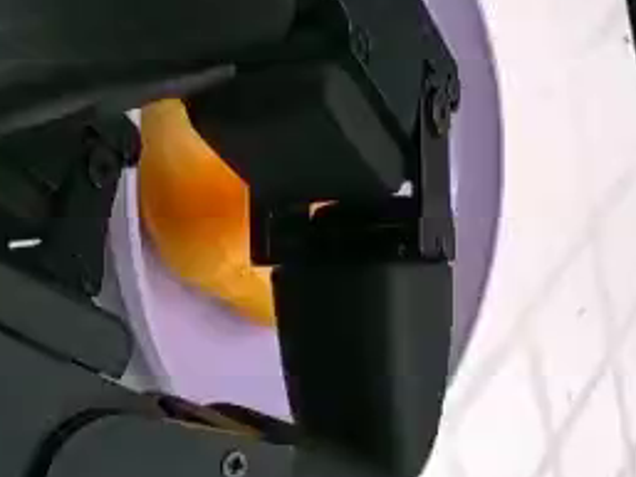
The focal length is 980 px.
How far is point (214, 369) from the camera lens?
0.290m

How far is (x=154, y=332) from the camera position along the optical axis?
25.4 cm

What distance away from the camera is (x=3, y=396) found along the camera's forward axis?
0.256 ft

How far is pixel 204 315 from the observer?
0.941 feet

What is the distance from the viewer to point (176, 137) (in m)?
0.253

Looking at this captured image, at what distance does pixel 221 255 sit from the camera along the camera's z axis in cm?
26.4
